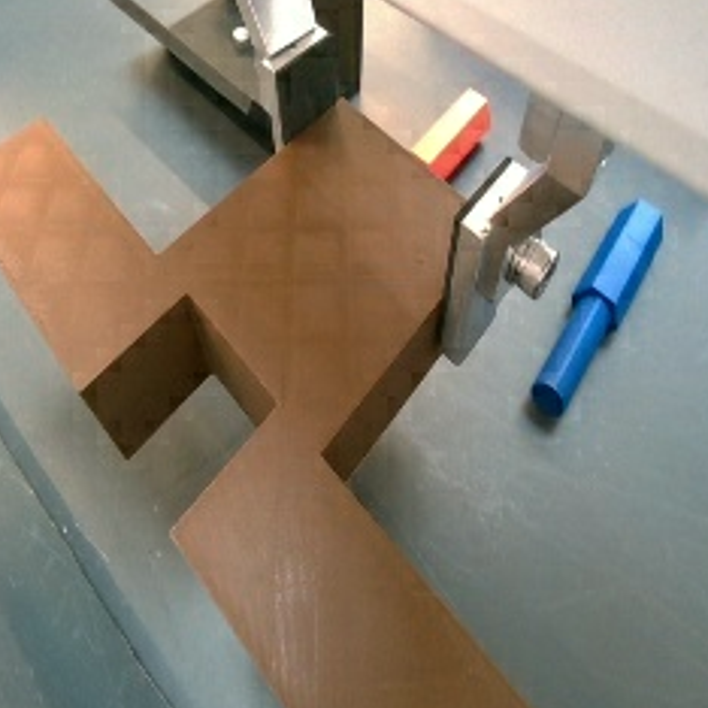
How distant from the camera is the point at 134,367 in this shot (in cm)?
12.2

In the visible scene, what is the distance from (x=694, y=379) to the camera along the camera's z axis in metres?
0.209

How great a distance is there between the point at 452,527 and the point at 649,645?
7.3 cm

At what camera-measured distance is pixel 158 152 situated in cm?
26.4

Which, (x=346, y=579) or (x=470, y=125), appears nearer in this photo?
(x=346, y=579)

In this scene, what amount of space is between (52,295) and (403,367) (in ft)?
0.307

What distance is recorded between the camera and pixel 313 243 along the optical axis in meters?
0.134

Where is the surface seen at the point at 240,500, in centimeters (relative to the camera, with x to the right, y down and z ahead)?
(-2.5, 2.4, 10.2)

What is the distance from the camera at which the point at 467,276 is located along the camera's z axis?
0.116 meters

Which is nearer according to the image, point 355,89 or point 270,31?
point 270,31

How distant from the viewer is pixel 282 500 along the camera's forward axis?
103 millimetres

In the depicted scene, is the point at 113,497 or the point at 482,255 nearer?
the point at 482,255

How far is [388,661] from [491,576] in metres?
0.095

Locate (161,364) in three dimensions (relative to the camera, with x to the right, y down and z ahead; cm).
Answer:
(-5.3, 0.2, 13.0)

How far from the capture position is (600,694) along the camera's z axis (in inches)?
6.22

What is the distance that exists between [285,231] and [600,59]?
9.2 centimetres

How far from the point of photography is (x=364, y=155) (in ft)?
0.492

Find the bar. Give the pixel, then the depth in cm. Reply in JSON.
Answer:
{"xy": [249, 355], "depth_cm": 11.8}
